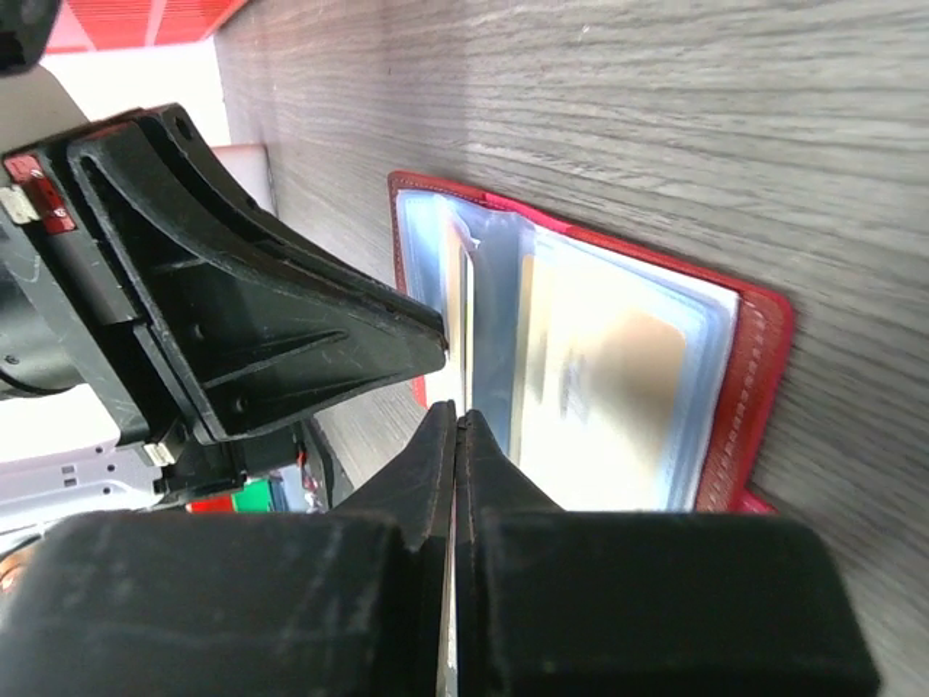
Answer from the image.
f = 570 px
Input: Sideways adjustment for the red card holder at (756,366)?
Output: right: 5.7 centimeters
